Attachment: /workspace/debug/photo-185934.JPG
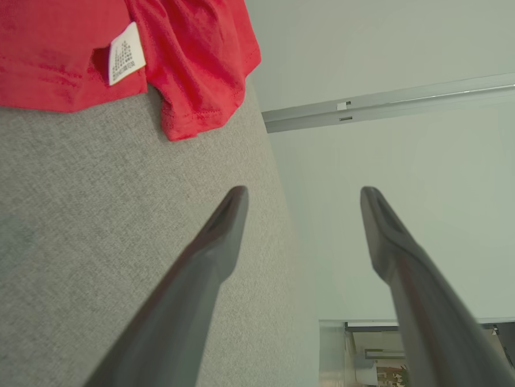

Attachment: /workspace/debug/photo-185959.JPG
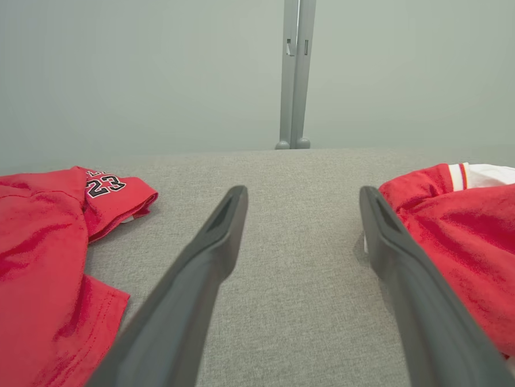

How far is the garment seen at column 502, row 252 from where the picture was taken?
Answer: Somewhere near 183 millimeters.
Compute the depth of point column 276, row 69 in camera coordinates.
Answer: Somewhere near 684 millimeters.
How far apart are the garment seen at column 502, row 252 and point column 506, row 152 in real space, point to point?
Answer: I get 442 millimeters.
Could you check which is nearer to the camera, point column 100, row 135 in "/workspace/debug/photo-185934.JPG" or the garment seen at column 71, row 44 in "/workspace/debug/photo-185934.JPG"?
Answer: That would be the garment seen at column 71, row 44 in "/workspace/debug/photo-185934.JPG".
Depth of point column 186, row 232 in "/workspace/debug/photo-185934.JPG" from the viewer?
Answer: Roughly 227 millimeters from the viewpoint.
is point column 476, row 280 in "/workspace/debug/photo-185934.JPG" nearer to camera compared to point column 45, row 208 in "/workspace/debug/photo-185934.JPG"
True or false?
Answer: False.
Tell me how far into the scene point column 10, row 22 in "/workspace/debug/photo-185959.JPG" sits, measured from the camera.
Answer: It's 589 millimeters away.
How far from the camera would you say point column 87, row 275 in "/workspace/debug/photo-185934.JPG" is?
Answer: Point column 87, row 275 in "/workspace/debug/photo-185934.JPG" sits about 159 millimeters away.
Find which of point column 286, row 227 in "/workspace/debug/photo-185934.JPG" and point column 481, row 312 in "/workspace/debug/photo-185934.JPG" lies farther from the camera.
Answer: Probably point column 481, row 312 in "/workspace/debug/photo-185934.JPG".
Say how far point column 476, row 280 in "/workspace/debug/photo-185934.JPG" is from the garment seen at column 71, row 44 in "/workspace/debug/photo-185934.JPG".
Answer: I'd say 1272 millimeters.
